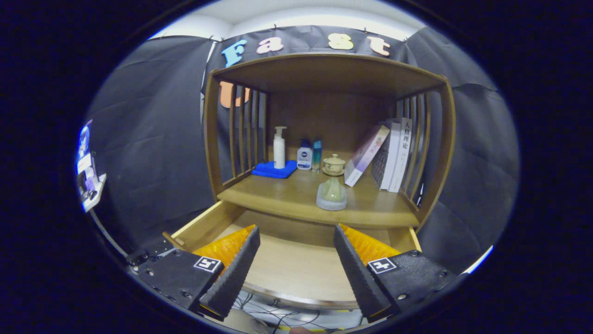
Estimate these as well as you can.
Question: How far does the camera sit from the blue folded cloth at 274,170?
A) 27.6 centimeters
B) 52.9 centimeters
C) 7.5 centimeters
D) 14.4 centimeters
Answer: B)

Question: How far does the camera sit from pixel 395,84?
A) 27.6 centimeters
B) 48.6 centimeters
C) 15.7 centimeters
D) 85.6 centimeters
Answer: A)

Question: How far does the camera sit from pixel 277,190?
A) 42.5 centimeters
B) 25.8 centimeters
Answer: A)

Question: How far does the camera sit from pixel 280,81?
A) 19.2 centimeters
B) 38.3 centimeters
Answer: B)

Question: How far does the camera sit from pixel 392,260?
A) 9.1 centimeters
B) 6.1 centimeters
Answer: B)

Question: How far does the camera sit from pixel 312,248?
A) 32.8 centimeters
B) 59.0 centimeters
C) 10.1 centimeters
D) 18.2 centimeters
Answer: A)

